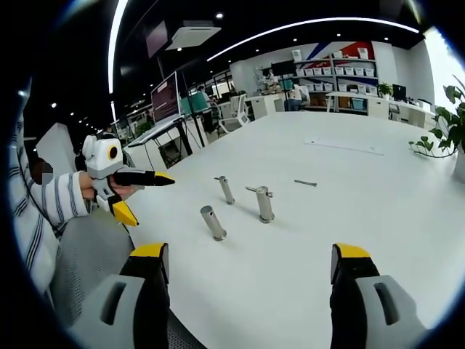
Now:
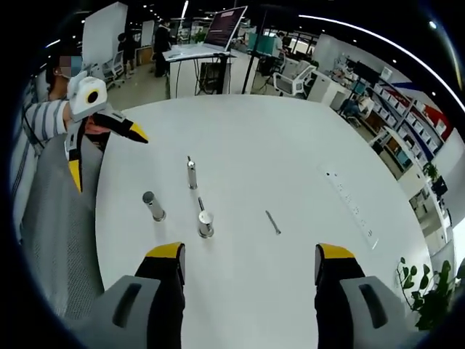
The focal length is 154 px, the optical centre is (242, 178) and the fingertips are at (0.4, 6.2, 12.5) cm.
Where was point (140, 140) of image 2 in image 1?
[167, 183]
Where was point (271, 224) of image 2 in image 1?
[305, 185]
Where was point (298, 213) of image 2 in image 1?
[315, 169]
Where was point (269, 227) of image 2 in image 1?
[306, 187]
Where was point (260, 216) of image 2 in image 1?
[294, 185]
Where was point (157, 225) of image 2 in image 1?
[223, 243]
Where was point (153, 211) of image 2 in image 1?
[214, 229]
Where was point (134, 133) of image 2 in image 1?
[159, 178]
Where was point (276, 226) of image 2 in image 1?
[310, 183]
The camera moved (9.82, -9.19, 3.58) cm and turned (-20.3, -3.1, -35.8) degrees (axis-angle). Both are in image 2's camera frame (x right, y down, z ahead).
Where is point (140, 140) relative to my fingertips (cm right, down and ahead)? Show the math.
Match in image 1: (167, 183)
Lens distortion: too large to triangulate
Estimated depth: about 23.8 cm
Right of the camera: about -19.2 cm
Down from the camera: about -7.0 cm
From the fingertips = (right, down, depth) - fingertips = (-19.2, -7.0, 23.8) - (0.4, 6.2, 12.5) = (-19.6, -13.2, 11.3) cm
Would closing now pinch that exact spot? no
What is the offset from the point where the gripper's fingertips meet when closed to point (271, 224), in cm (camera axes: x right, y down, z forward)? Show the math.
Match in image 1: (305, 185)
Lens distortion: small
With the camera's turn undone = (305, 185) rotated by (20.3, 3.1, 35.8) degrees = (315, 172)
Shift in y = 172 - 224 = -52 px
Pixels from centre = 172 - 178 = -6 px
Depth = (focal length * move down - pixels from centre * move ahead) / shift = (154 * (-9.19) - (-6) * 3.58) / (-52) = (-1415.26 - (-21.48)) / (-52) = -1393.78 / (-52) = 26.8 cm
Right of the camera: about 5.3 cm
Down from the camera: about 8.4 cm
From the fingertips = (right, down, depth) - fingertips = (5.3, 8.4, 26.8) - (0.4, 6.2, 12.5) = (4.9, 2.2, 14.3) cm
Would closing now pinch that exact spot? no
